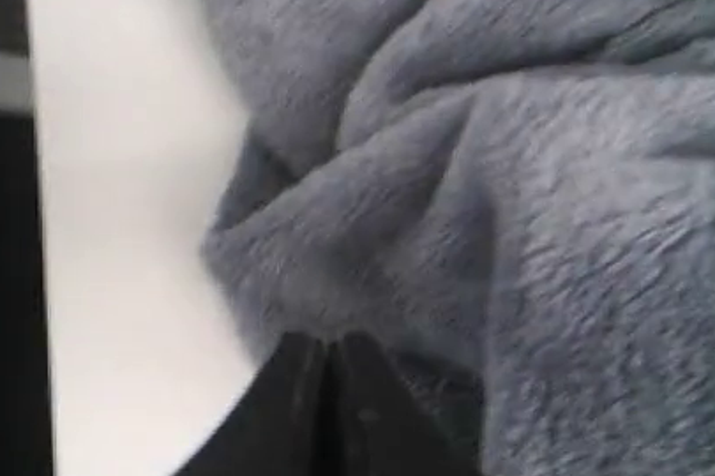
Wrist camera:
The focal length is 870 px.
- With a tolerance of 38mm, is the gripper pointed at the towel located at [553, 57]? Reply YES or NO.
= NO
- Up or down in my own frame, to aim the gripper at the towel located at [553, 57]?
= up
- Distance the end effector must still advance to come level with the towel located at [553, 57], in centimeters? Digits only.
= 10.8
